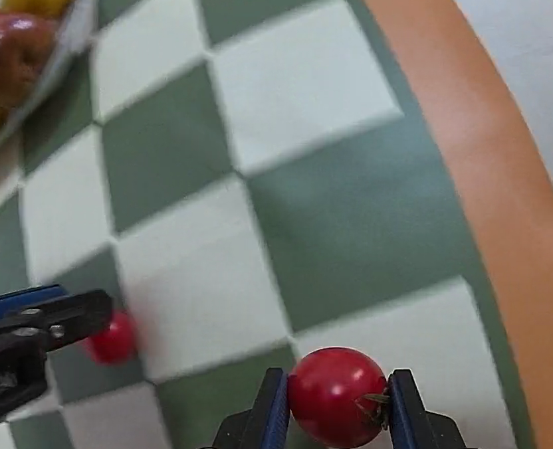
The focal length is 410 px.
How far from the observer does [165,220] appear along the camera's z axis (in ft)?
0.68

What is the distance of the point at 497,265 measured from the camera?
0.15 m

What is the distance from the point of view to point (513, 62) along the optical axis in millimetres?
830

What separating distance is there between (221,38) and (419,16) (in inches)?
4.23

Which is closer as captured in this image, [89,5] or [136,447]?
[136,447]

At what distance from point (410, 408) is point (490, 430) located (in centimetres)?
8.3

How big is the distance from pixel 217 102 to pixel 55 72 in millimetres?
124

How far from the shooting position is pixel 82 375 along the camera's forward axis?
0.21 metres

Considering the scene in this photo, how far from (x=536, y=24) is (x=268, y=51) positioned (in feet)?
3.33

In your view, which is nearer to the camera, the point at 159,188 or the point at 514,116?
the point at 514,116

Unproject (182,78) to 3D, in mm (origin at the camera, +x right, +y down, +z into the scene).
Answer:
(-55, -83, 220)

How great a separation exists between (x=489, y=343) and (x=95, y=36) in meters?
0.31

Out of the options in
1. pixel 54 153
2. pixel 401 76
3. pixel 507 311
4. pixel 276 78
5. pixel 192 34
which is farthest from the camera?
pixel 54 153

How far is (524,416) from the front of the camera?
0.432 ft

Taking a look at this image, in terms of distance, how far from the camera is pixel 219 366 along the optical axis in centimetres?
18.3

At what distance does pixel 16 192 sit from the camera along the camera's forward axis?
26.4 centimetres

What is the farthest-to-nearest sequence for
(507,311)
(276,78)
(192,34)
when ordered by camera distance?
1. (192,34)
2. (276,78)
3. (507,311)

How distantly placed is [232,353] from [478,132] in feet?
0.49

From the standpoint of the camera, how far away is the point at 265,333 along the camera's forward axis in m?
0.18

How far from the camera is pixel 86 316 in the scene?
0.508 ft

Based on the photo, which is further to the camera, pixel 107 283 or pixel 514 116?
pixel 107 283

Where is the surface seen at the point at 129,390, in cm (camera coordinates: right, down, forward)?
(-8.3, 8.7, 20.1)

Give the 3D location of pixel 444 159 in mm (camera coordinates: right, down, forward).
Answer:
(70, -29, 162)
